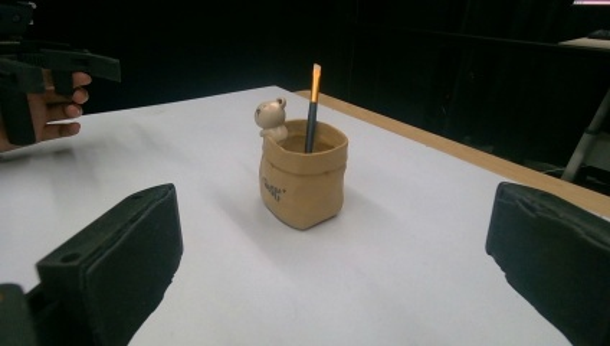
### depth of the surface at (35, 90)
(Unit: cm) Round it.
27

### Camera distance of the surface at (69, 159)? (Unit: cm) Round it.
38

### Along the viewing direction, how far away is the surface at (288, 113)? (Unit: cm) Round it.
56

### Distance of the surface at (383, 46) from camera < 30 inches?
No.

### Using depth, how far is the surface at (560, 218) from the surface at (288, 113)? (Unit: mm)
511

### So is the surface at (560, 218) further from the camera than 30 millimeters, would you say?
Yes.

